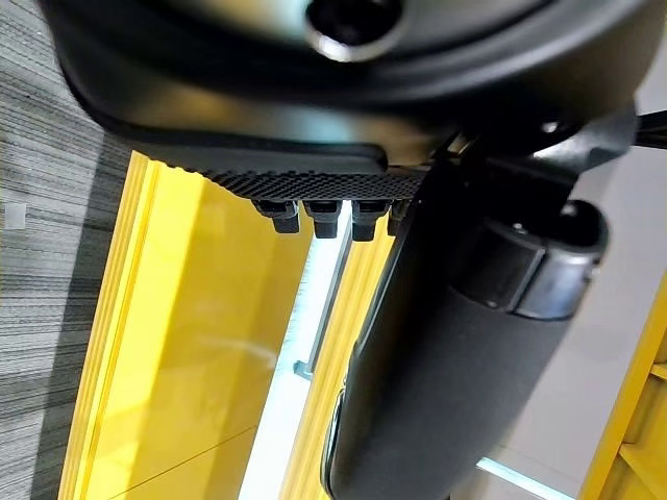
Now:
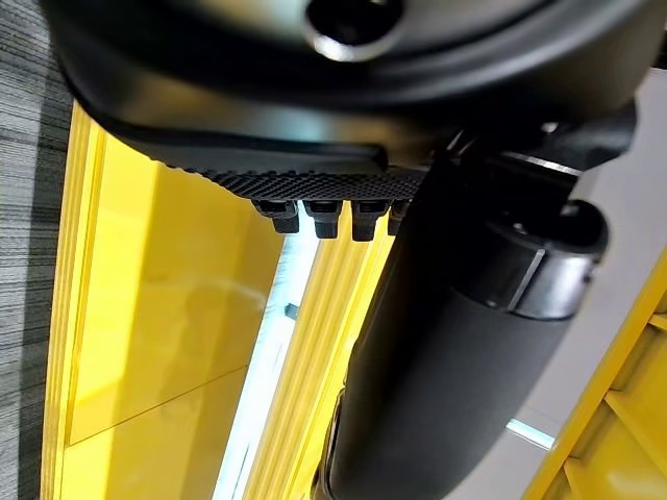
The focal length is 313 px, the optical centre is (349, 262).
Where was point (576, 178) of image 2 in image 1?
on the gripper
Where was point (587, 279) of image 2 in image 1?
on the gripper
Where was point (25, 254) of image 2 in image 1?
[61, 316]
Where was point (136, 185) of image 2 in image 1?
[165, 253]
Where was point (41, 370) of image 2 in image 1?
[60, 430]
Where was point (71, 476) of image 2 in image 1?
out of view
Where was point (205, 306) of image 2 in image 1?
[220, 364]
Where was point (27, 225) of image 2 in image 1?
[66, 290]
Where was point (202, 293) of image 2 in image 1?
[217, 351]
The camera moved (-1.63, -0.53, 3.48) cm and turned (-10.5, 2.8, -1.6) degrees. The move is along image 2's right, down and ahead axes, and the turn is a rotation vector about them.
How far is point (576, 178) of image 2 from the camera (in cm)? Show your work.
Same point in image 1: it moves with the camera, so can't triangulate
Depth by eye ~ 5.0 cm
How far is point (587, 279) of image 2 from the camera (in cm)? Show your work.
Same point in image 1: it moves with the camera, so can't triangulate
Depth by eye ~ 4.9 cm
